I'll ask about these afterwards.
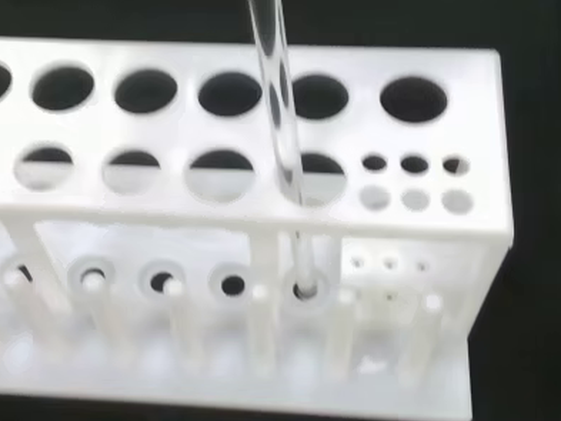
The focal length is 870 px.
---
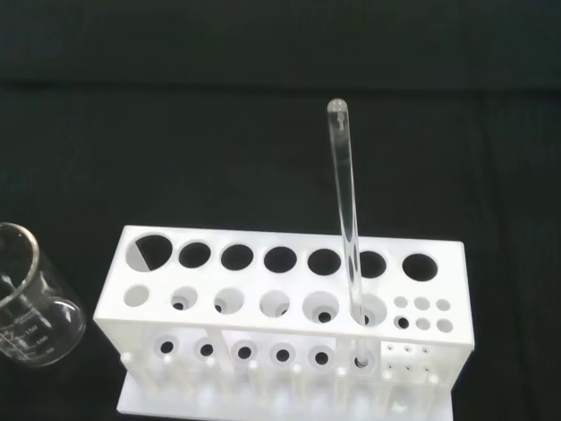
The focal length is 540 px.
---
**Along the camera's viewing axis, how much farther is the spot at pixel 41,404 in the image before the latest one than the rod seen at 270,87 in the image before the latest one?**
8.9 cm

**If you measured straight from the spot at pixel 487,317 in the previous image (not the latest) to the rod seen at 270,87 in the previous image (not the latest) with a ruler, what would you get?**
15.4 cm

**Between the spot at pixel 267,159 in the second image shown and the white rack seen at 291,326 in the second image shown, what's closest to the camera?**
the white rack seen at 291,326 in the second image shown

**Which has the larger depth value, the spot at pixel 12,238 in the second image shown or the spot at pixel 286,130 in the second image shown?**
the spot at pixel 286,130 in the second image shown

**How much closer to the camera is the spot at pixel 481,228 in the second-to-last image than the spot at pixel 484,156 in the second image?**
24.8 cm

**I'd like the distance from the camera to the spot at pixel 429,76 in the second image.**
58.0 cm

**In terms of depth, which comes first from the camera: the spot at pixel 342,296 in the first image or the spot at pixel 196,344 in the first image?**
the spot at pixel 342,296 in the first image

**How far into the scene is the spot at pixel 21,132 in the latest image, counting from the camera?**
56.9 cm

